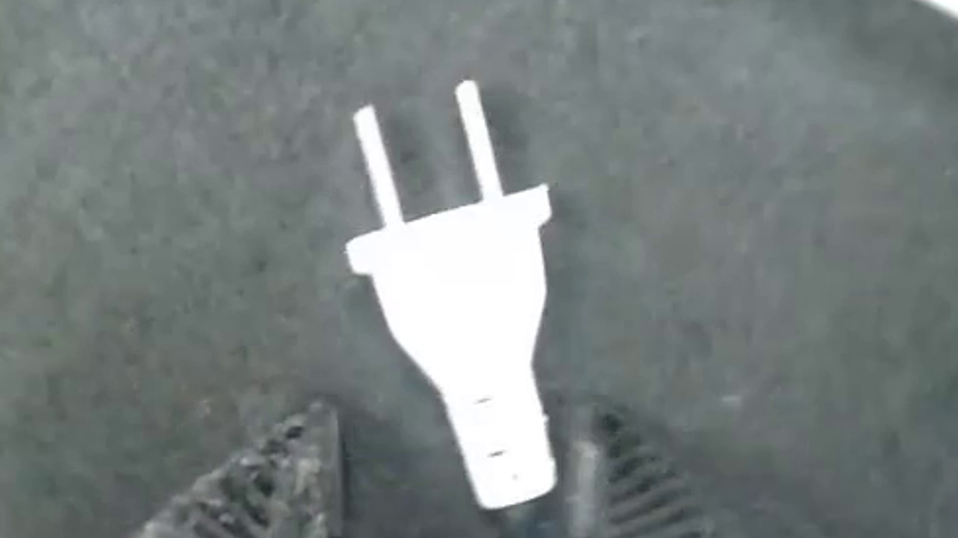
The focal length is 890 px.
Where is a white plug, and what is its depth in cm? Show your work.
Position in the image: (456, 273)
Edges: (378, 296), (545, 293)
Size in the image = √((545 − 378)² + (296 − 293)²) = 167 px
Actual size ≈ 2.1 cm
Depth = focal length × actual size ÷ size in the image = 890 × 2.1 ÷ 167 = 11.2 cm
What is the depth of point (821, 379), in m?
0.12
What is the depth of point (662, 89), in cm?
11.3
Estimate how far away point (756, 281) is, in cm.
11.5
